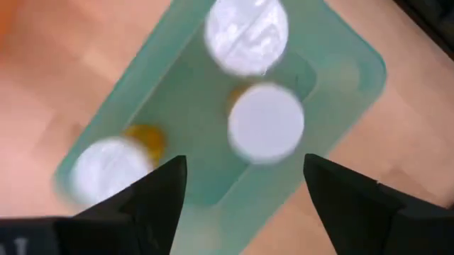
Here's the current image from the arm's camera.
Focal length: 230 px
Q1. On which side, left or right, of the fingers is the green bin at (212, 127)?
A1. It's left for the green bin at (212, 127).

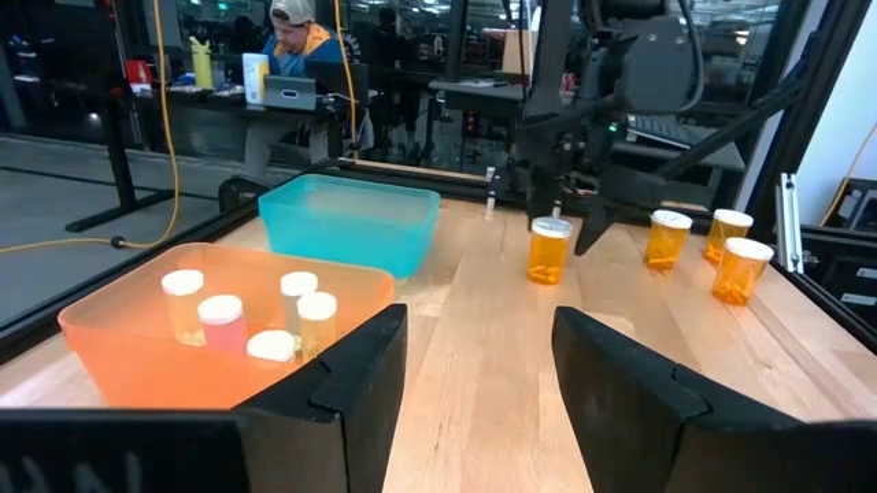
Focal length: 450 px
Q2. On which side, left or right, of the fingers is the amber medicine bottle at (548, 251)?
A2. It's right for the amber medicine bottle at (548, 251).

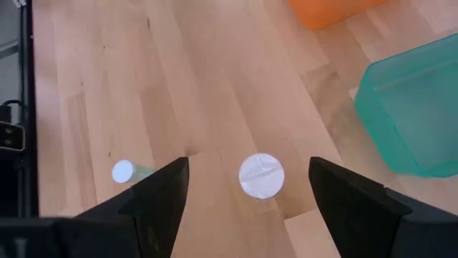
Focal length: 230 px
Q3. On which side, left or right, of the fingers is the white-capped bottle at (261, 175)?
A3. It's right for the white-capped bottle at (261, 175).

